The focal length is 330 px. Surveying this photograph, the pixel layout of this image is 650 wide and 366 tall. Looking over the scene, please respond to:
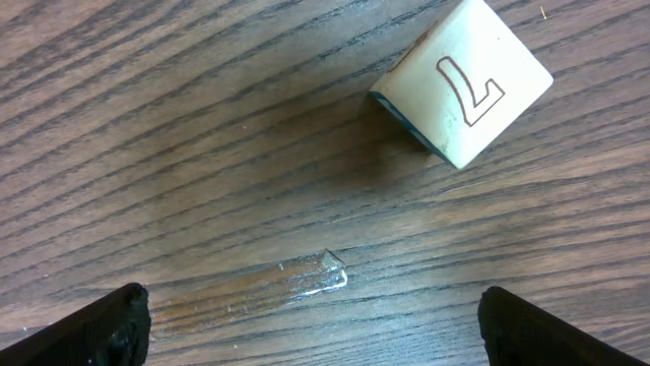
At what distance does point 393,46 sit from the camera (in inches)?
4.11

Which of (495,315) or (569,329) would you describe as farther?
(495,315)

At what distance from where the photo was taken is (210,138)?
4.53 inches

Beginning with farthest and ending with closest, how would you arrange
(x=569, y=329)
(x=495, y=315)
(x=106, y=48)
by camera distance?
1. (x=106, y=48)
2. (x=495, y=315)
3. (x=569, y=329)

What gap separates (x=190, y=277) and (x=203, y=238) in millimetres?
18

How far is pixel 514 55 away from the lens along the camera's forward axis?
3.00 inches

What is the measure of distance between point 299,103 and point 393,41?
0.118 ft

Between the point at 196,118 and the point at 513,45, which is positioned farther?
the point at 196,118

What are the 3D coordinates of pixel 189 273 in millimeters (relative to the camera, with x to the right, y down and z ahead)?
(-52, 36, 130)

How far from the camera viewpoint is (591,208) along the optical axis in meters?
0.12

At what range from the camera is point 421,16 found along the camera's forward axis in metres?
0.10

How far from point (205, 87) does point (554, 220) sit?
13.1cm

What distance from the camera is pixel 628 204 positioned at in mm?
115

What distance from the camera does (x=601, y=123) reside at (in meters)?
0.11

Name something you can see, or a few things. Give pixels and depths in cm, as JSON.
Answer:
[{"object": "small shiny scuff", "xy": [316, 277], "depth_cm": 12.8}]

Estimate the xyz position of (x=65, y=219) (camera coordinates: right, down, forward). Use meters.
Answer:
(-0.099, 0.014, 0.126)

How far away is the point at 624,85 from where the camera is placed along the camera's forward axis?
0.342 ft

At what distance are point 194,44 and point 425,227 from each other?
10.1 centimetres
